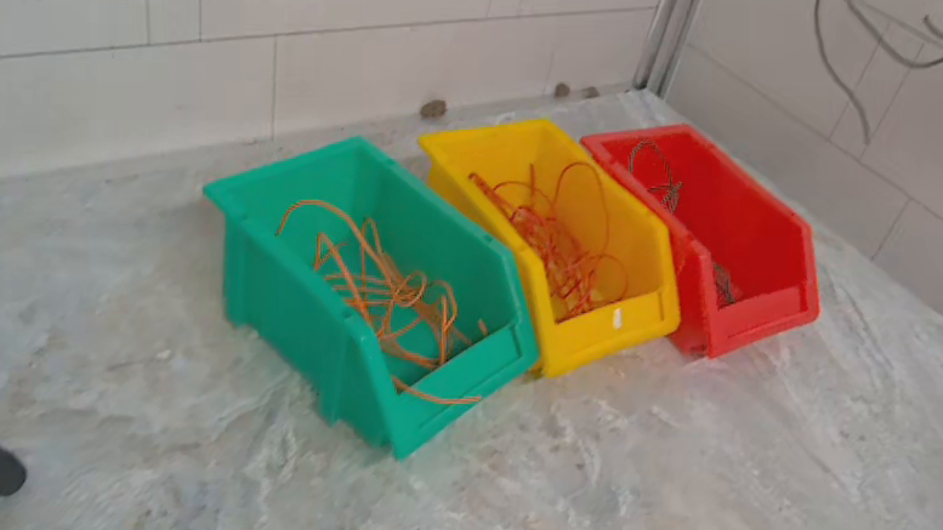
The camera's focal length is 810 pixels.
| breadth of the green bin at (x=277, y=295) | 5.0 inches |
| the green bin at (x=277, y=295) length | 7.2 inches |
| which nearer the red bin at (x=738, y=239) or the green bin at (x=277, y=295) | the green bin |
